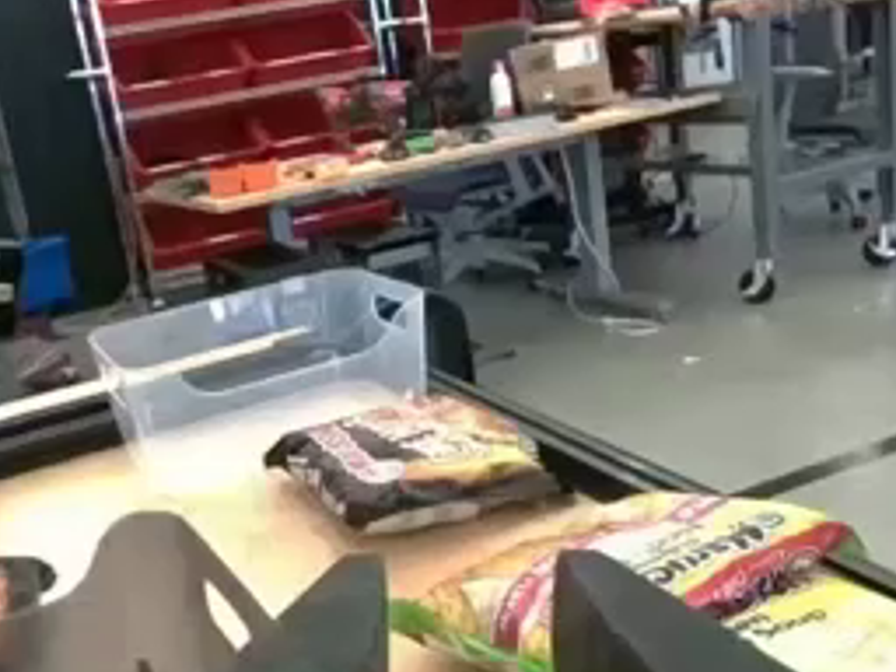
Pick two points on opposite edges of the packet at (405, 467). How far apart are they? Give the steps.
Real span ≈ 11.4 cm
Edge pixels: (311, 493), (528, 435)
Apparent span = sqrt((528 - 311)^2 + (493 - 435)^2) = 225 px
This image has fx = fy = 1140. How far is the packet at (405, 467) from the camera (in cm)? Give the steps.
Distance = focal length * real span / apparent span = 1140 * 11.4 / 225 = 57.8 cm
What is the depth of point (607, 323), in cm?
389.5
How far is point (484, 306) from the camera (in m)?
4.41
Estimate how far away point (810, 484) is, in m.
2.46
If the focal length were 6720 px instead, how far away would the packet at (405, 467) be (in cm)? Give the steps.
Distance = focal length * real span / apparent span = 6720 * 11.4 / 225 = 340.5 cm
